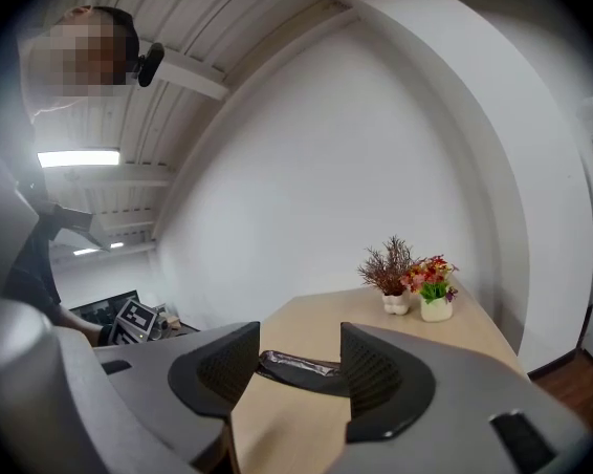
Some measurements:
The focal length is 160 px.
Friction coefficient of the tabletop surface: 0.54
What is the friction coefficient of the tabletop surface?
The friction coefficient of the tabletop surface is 0.54.
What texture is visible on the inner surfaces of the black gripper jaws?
The inner surfaces of the black jaws have a fine, grid-like texture.
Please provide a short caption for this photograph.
A wide-angle view past a gripper's jaws shows a wooden table set against a plain wall in an indoor room.
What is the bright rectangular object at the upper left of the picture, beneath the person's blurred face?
A ceiling light
How far is the point at (x=298, y=369) from where the picture was taken? Tell me briefly.
That's 38.3 centimetres.
